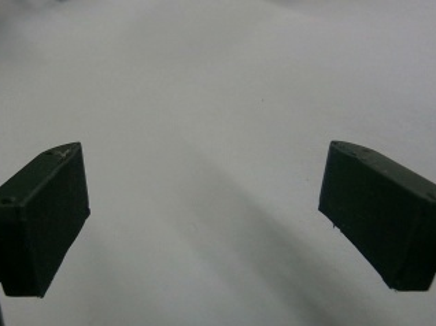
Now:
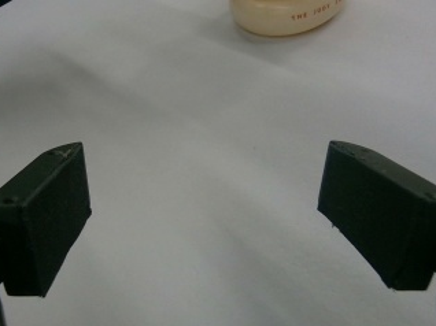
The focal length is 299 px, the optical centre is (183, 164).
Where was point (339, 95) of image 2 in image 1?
[360, 43]
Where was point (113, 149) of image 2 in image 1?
[110, 104]
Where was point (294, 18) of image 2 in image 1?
out of view
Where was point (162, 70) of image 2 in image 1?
[164, 20]
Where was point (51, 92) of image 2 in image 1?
[46, 46]
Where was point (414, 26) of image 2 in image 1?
out of view
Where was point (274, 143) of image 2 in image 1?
[285, 95]
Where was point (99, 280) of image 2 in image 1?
[92, 237]
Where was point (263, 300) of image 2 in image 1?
[266, 260]
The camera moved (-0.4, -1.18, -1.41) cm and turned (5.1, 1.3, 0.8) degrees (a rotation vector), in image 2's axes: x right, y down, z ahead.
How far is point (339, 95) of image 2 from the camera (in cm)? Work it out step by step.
Same point in image 1: (360, 43)
Lens distortion: small
Without the rotation = (360, 43) rotated by (-5.1, -1.3, -0.8) degrees = (344, 72)
Shift in y = 72 - 95 = -23 px
Pixels from centre = 72 - 164 = -92 px
Depth = (focal length · move down - pixels from centre · move ahead) / shift = (299 · (-1.18) - (-92) · (-1.41)) / (-23) = (-352.82 - 129.72) / (-23) = -482.54 / (-23) = 21.0 cm
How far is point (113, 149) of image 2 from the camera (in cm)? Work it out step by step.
Same point in image 1: (110, 104)
Lens distortion: small
Without the rotation = (110, 104) rotated by (-5.1, -1.3, -0.8) degrees = (103, 132)
Shift in y = 132 - 149 = -17 px
Pixels from centre = 132 - 164 = -32 px
Depth = (focal length · move down - pixels from centre · move ahead) / shift = (299 · (-1.18) - (-32) · (-1.41)) / (-17) = (-352.82 - 45.12) / (-17) = -397.94 / (-17) = 23.4 cm
